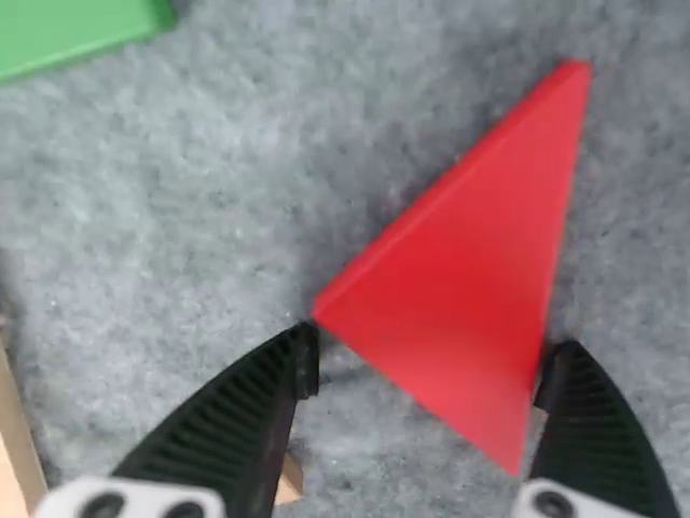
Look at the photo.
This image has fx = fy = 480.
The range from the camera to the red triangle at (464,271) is 10.0 centimeters.
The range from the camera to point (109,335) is 12.0 centimeters.
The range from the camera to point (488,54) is 9.0 centimeters.
